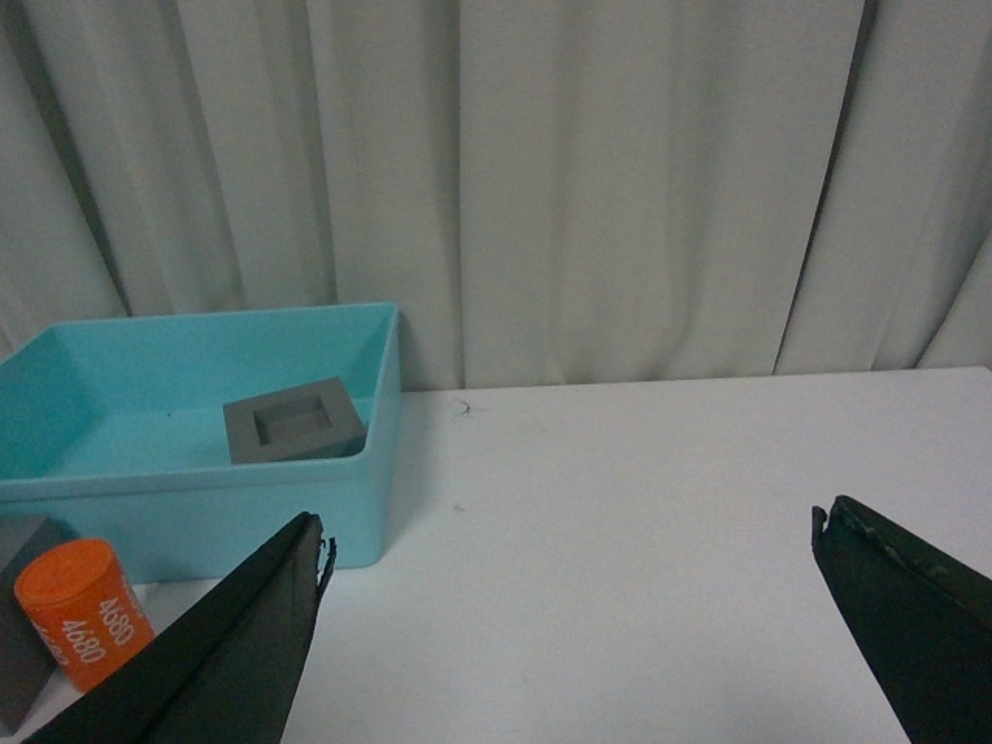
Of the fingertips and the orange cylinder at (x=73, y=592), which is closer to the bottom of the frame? The orange cylinder at (x=73, y=592) is nearer the bottom of the frame than the fingertips.
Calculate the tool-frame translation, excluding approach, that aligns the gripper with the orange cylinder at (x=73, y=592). Move 227 mm to the left and 184 mm down.
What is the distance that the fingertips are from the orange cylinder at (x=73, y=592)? Looks like 325 mm.
